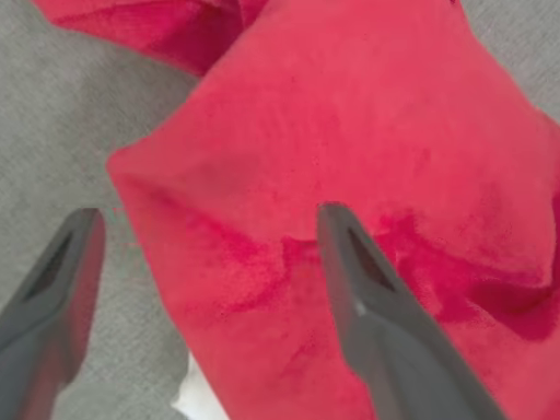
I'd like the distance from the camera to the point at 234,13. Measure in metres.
0.168
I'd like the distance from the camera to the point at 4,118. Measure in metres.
0.192
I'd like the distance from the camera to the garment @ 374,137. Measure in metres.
0.139
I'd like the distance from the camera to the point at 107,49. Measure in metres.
0.195
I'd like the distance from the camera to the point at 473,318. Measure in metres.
0.156
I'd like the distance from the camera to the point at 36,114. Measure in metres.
0.193
